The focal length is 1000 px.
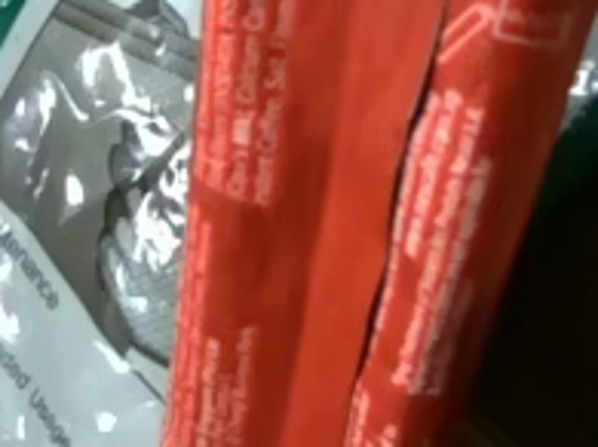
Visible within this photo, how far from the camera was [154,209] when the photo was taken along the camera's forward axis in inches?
4.28

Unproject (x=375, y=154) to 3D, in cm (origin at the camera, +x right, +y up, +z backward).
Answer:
(0.6, 0.5, -7.7)

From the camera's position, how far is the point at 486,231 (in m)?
0.076

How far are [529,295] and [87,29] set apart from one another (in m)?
0.057

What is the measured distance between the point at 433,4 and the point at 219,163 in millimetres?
23

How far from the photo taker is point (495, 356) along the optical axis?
105mm

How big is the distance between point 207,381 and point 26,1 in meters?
0.053

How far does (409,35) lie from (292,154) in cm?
1.4

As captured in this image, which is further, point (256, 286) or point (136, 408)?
point (136, 408)

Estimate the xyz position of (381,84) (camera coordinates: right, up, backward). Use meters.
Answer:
(0.006, 0.011, -0.074)

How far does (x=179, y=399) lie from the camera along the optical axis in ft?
0.313

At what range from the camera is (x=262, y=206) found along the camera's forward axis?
0.271 ft

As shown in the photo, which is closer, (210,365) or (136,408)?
(210,365)

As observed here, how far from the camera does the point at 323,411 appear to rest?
89 mm

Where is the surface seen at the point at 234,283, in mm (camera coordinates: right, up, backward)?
(-5, -5, -87)

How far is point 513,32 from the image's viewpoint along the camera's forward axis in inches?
2.66

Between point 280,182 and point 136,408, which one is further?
point 136,408

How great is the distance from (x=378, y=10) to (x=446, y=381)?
0.104ft

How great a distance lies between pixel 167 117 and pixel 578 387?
0.051 m

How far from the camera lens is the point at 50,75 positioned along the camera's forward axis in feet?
0.381

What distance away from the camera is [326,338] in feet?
0.281
